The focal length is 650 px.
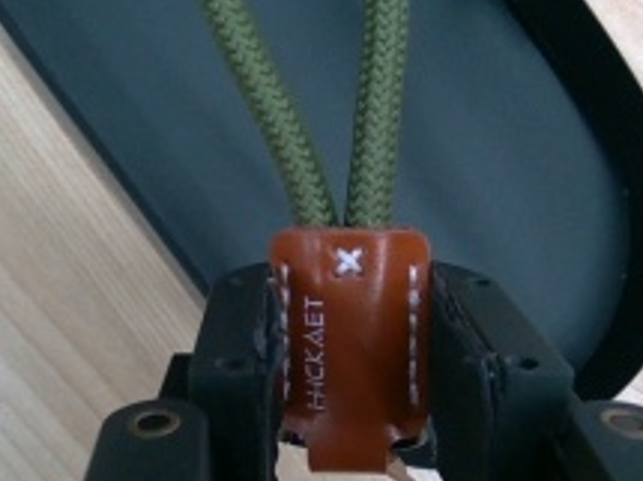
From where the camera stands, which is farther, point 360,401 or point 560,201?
point 560,201

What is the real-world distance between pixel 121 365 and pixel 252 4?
13.6 centimetres

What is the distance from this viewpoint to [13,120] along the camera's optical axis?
223mm

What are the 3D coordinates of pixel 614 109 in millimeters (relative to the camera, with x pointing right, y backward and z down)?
(101, -231, -45)

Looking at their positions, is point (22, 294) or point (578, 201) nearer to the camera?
point (22, 294)

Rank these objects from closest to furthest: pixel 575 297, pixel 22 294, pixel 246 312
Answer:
1. pixel 246 312
2. pixel 22 294
3. pixel 575 297

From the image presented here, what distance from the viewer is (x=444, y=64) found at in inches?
9.48

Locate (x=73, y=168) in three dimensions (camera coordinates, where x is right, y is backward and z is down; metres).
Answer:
(-0.087, -0.225, -0.025)

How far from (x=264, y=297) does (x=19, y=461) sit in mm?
174

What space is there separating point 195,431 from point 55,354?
17.4cm

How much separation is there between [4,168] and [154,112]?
5.5cm

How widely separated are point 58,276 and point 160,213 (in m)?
0.04

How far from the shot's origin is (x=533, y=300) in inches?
9.42

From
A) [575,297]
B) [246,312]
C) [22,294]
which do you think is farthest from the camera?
[575,297]

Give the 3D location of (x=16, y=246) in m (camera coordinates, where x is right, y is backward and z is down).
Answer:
(-0.106, -0.221, 0.002)

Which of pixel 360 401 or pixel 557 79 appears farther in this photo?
pixel 557 79

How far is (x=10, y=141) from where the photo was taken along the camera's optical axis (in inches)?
8.76

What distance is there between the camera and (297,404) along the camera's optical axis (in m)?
0.10

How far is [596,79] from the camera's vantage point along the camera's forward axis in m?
0.23

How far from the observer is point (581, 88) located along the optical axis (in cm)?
24.1

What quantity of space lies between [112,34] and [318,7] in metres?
0.07

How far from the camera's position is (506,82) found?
0.24 m

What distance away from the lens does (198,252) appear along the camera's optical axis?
228 mm
